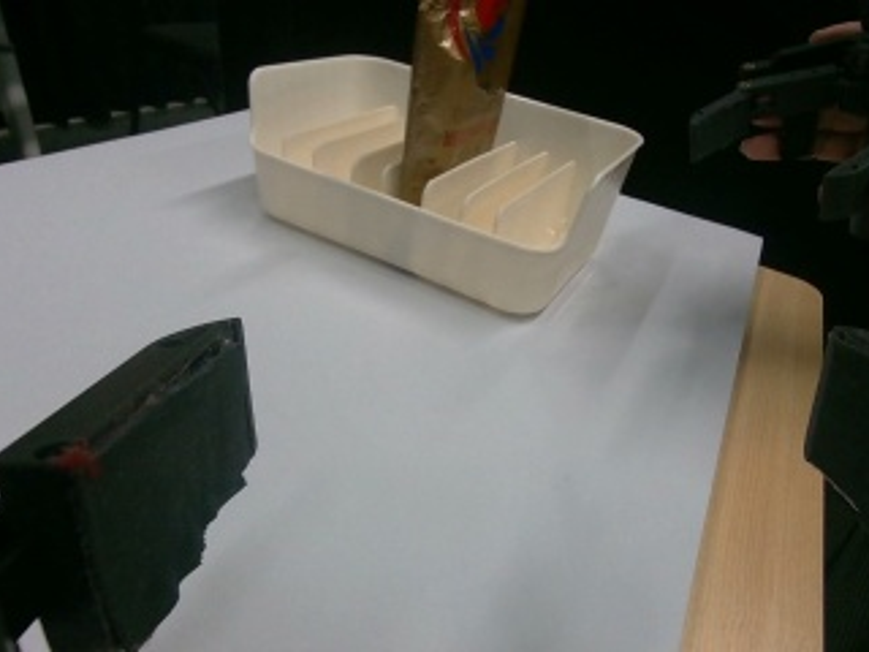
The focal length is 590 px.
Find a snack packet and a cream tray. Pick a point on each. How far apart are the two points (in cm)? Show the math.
Snack packet: pixel (465, 28), depth ~ 30.8 cm
Cream tray: pixel (498, 237), depth ~ 31.5 cm
Gap in the image plane ~ 11.1 cm
Depth gap = 31.5 - 30.8 = 0.7 cm
Distance = sqrt(gap in the image plane**2 + depth gap**2) = sqrt(11.1**2 + 0.7**2) = 11.1 cm
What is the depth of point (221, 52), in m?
1.381
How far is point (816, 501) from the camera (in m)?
0.288
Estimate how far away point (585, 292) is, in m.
0.388
